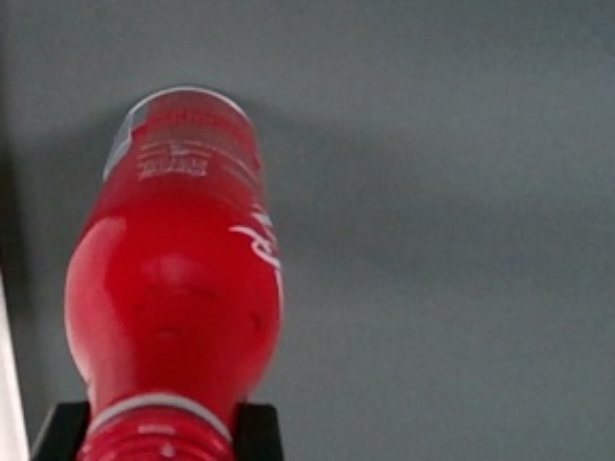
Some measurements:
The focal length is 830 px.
Locate the coke bottle and estimate the distance from the camera (centimetres).

(176,299), 16.1 centimeters

